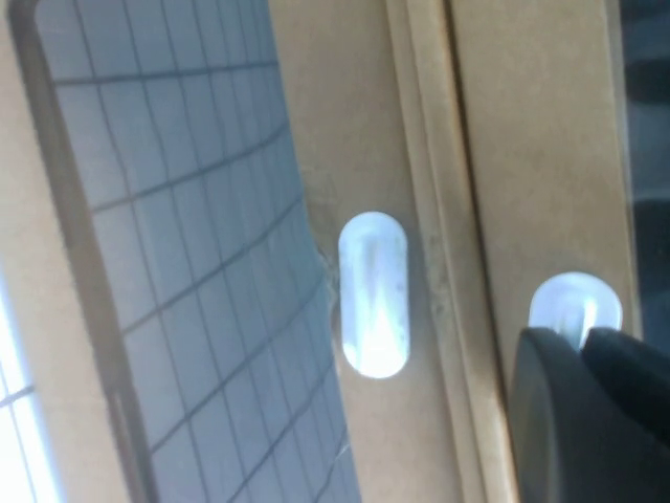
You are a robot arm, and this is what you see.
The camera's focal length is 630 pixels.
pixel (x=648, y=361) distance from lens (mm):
99
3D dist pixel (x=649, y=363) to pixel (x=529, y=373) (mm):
20
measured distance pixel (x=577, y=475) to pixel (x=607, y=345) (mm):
42
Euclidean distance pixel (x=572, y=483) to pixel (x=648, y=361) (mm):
40
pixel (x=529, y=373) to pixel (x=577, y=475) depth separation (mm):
42
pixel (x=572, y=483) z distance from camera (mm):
68
